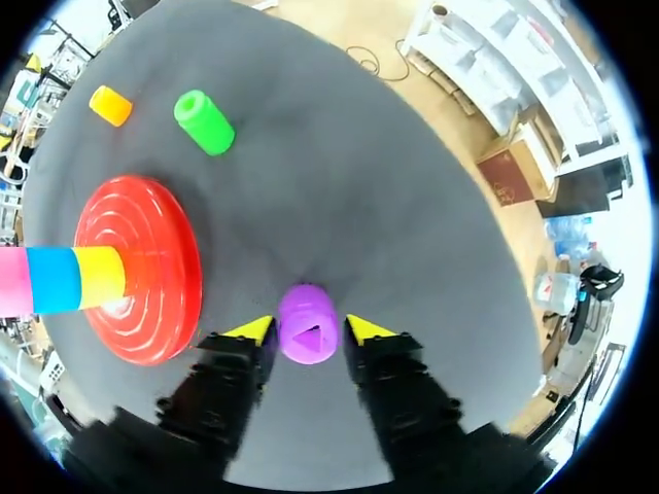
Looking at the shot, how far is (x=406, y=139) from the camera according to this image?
0.150m

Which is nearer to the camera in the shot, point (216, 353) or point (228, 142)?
point (216, 353)

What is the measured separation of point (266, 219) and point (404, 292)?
0.113 meters

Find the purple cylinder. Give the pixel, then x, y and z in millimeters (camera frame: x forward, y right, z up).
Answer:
[306, 325], at (97, -5, -40)

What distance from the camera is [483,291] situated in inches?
5.97

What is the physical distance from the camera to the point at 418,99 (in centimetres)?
91.5

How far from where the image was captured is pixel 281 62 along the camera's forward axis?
148 millimetres

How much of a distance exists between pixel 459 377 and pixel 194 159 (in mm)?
316

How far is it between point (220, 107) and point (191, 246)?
119mm

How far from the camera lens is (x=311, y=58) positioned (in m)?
0.148

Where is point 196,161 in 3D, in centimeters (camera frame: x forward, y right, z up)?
(14.7, -9.7, 6.4)

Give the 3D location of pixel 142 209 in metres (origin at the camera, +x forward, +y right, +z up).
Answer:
(0.120, -0.128, 0.023)

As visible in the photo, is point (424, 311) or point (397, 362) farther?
point (424, 311)

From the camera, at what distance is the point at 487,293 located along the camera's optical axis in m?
0.152

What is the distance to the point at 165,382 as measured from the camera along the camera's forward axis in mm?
143

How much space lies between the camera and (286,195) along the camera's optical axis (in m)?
0.149

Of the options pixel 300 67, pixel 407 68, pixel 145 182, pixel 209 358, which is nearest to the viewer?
pixel 209 358

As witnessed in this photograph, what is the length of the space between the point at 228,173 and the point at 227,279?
78 mm
